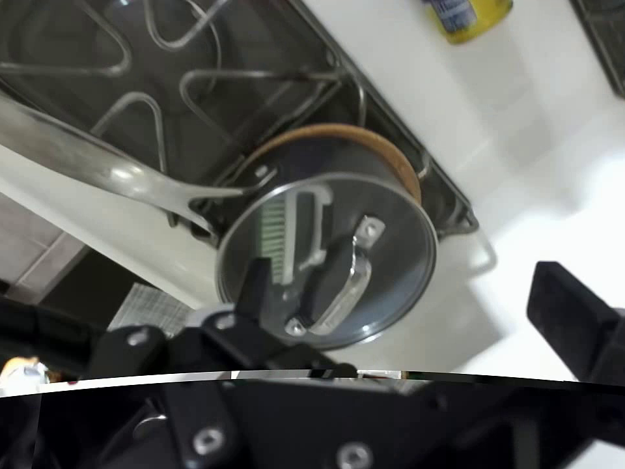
Estimate the camera's range to point x=277, y=111. No need to be exact. Answer in a sentence.
Answer: The camera sees point x=277, y=111 at a depth of 0.43 meters.
what's the gap in depth from the lid handle at x=346, y=296 to point x=431, y=148
No need to be exact. Answer in a sentence.
Answer: The offset in depth of point x=431, y=148 relative to the lid handle at x=346, y=296 is 0.12 meters.
How far does point x=352, y=316 lie from the point of view of this shot? No need to be exact. Answer in a sentence.
Answer: The camera sees point x=352, y=316 at a depth of 0.39 meters.
How much is the distance from point x=431, y=148 to the lid handle at x=346, y=296? No need to be exact. Answer in a sentence.
Answer: From point x=431, y=148 to the lid handle at x=346, y=296 it is 0.20 meters.
Checking: how far is point x=502, y=46 from my camera right now? No need to be exact. Answer in a sentence.
Answer: Seen from the camera, point x=502, y=46 lies at a depth of 0.43 meters.
How far away from the viewer does point x=355, y=237 sit? No need to be exact. Answer in a sentence.
Answer: Along the camera's viewing axis, point x=355, y=237 is 0.35 meters out.
What distance is point x=176, y=21 from the camera at? No need to be exact. Answer in a sentence.
Answer: The camera is separated from point x=176, y=21 by 0.38 meters.
Give the depth of point x=185, y=22 relative to the camera. No need to be exact. Answer in a sentence.
Answer: Point x=185, y=22 sits 0.38 meters from the camera.
